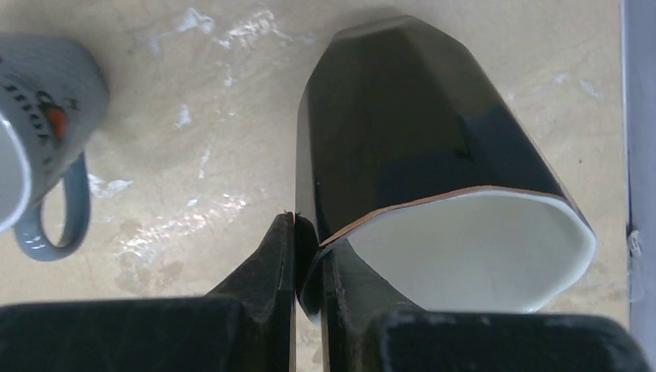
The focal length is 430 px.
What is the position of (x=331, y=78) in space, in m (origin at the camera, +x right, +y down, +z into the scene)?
(0.001, -0.040, 0.158)

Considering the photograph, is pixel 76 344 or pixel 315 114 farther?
pixel 315 114

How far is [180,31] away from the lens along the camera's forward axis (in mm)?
198

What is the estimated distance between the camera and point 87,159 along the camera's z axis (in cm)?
22.9

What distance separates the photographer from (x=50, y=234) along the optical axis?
9.92 inches

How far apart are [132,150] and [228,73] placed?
7.0cm

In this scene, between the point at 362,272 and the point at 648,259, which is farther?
the point at 648,259

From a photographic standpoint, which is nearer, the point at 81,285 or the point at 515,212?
the point at 515,212

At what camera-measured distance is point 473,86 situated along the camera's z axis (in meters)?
0.142

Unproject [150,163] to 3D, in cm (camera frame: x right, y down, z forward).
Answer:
(-9.8, -1.2, 23.1)

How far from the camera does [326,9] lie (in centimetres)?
19.5

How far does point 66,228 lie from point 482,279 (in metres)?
0.182

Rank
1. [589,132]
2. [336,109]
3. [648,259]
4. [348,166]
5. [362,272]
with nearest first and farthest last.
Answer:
[362,272], [348,166], [336,109], [589,132], [648,259]

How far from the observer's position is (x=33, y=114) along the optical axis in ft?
0.451

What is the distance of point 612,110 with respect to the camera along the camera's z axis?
0.220m

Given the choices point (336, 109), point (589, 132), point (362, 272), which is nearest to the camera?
point (362, 272)

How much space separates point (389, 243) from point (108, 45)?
163 mm

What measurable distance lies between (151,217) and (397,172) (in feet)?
0.602

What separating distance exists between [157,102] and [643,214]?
0.285 metres

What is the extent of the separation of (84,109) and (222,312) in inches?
6.88

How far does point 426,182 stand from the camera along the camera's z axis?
4.24 inches

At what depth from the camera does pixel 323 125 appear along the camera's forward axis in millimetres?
140

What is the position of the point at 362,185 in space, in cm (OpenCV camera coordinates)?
(0.9, 0.0, 11.4)
